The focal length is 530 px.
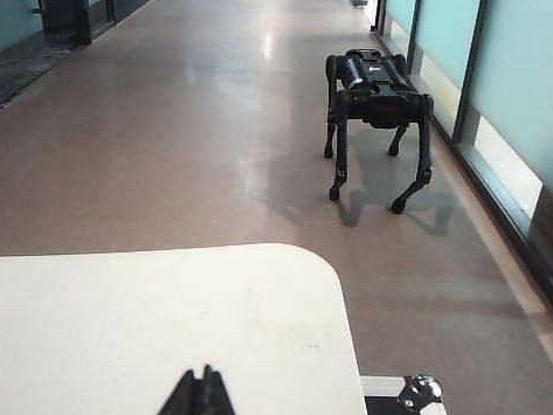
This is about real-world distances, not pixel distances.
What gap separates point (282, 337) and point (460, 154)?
2017mm

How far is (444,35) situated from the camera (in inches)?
96.94

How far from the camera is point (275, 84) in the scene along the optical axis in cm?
303.3

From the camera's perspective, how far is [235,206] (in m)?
1.865

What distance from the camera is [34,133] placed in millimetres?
2346

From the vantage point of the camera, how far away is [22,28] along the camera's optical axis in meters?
2.828

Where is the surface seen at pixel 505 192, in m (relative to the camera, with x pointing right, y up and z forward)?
(0.798, 0.054, 1.897)

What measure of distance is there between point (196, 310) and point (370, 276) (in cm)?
124.4

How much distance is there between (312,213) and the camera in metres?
1.835

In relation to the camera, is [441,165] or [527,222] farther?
[441,165]

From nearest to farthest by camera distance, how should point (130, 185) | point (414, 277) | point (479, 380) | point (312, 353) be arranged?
point (312, 353) → point (479, 380) → point (414, 277) → point (130, 185)

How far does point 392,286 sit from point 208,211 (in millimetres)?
675

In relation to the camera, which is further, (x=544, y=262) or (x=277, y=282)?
(x=544, y=262)

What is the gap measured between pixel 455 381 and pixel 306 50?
2.869 meters

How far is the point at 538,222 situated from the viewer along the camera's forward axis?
5.338 ft

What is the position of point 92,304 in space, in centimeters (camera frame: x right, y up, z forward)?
(-12.2, -6.4, 35.2)

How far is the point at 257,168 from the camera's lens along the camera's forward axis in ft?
6.940

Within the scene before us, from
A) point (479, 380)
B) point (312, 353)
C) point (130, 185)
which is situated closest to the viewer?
point (312, 353)

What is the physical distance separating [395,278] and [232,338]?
1272 mm

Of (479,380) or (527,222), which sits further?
(527,222)

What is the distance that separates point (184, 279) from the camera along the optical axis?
1.238 ft

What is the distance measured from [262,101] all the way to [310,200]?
1.056 metres

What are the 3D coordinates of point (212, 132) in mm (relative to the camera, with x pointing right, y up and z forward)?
(-295, 344, 2417)
